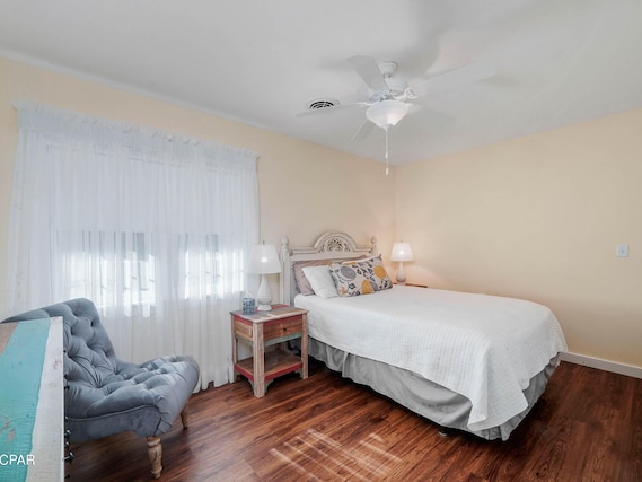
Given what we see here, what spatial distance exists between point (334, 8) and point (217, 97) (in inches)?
50.9

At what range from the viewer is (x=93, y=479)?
5.14 ft

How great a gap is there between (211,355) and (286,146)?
224 cm

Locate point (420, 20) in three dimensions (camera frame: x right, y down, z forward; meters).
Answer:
(0.54, -1.20, 1.63)

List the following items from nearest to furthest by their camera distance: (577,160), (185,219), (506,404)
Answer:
(506,404), (185,219), (577,160)

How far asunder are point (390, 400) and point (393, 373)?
0.32 metres

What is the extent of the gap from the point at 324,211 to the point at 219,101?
1.68 meters

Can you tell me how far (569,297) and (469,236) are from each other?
1.17m

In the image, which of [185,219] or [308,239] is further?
[308,239]

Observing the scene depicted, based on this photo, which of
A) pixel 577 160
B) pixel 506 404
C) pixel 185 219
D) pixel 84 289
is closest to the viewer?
pixel 506 404

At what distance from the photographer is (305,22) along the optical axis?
1.62 meters

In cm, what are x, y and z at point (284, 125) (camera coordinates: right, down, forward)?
(-37, -118, 302)

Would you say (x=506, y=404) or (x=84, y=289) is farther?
(x=84, y=289)

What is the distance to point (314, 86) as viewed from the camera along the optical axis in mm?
2259

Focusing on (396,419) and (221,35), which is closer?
(221,35)

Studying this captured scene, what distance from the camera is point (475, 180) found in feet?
12.4

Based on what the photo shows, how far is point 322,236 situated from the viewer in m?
3.55

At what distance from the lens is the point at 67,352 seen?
59.9 inches

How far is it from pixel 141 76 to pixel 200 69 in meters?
0.46

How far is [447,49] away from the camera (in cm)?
186

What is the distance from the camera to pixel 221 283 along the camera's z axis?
273cm

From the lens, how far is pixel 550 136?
320 cm

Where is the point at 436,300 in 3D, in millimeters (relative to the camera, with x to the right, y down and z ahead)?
(1054, 550, 2747)
